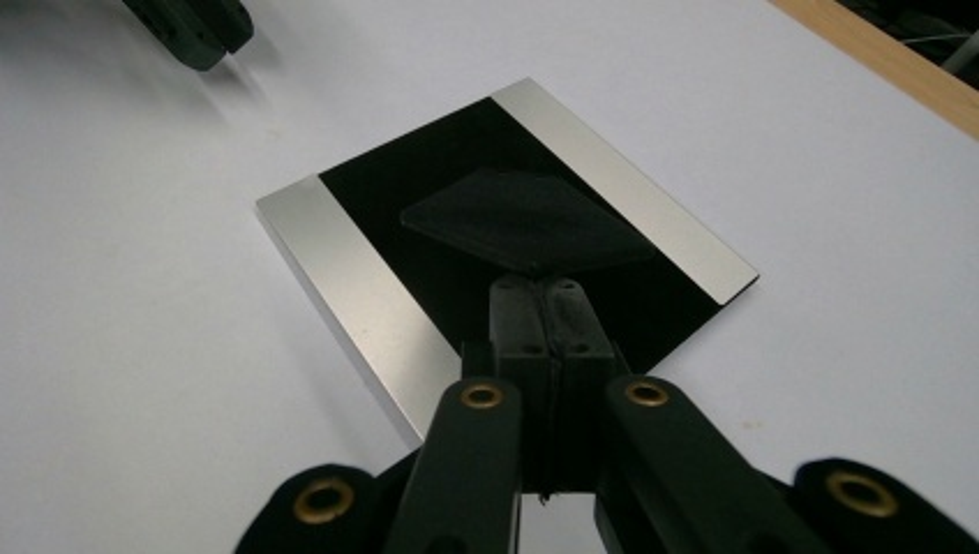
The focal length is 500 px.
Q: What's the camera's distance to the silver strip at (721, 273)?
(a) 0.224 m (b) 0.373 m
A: a
